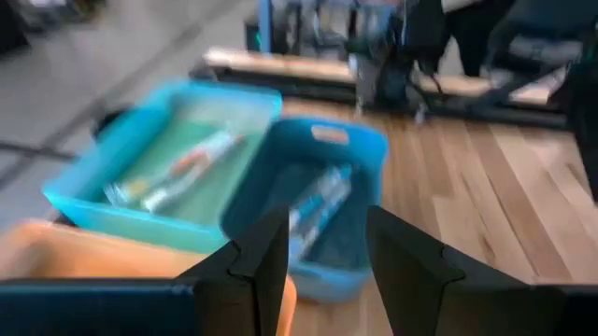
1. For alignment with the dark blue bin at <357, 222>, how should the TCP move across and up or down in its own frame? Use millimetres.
It's 55 mm to the right and 122 mm down.
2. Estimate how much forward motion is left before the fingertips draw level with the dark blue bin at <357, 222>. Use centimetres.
About 21.3 cm.
